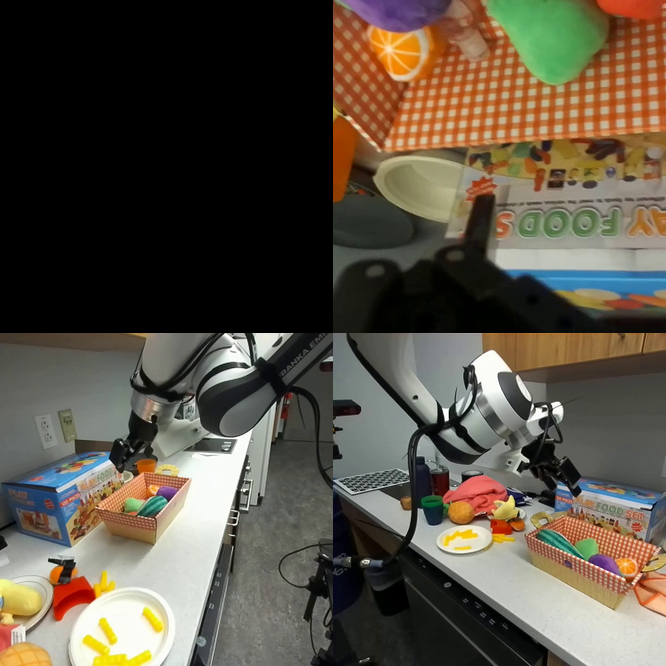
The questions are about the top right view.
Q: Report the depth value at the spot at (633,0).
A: 25.2 cm
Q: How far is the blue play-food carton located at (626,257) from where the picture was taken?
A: 29.5 cm
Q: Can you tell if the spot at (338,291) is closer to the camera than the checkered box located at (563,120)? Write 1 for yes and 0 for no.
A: 1
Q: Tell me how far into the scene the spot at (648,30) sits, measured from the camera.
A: 31.2 cm
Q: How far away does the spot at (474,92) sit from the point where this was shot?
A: 34.7 cm
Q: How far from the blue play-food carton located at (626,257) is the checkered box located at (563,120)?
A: 10.0 cm
